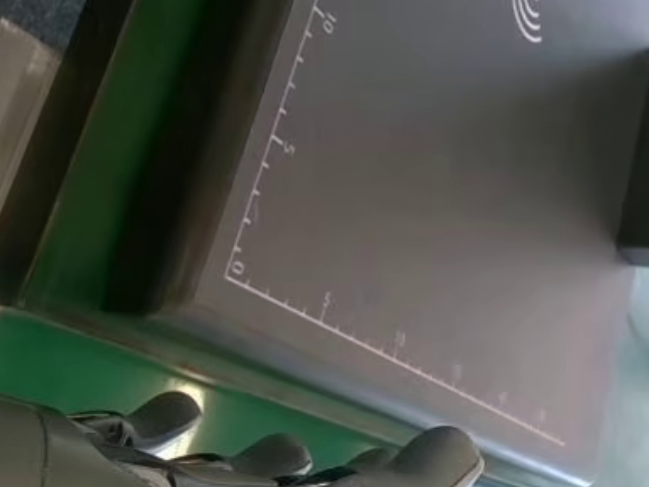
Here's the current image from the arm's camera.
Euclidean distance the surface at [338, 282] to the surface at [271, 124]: 63 mm
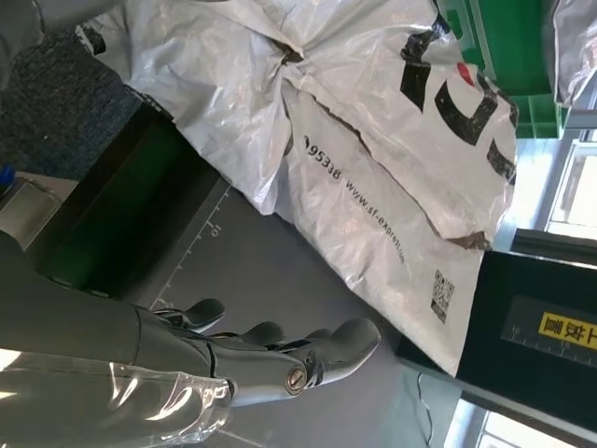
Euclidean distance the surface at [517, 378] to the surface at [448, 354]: 147 mm
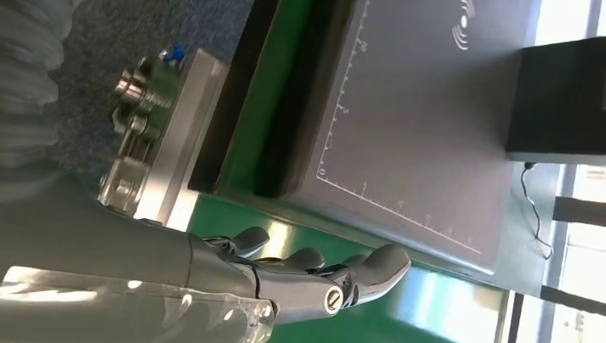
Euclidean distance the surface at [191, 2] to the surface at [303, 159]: 888 mm
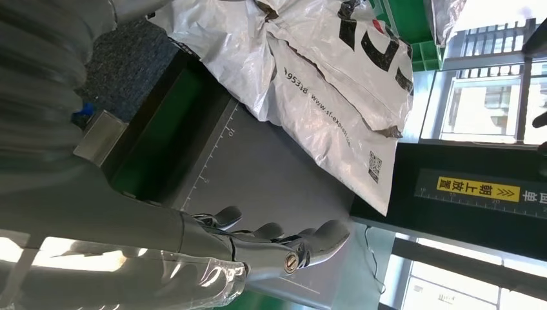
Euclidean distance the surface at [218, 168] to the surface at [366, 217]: 295 mm
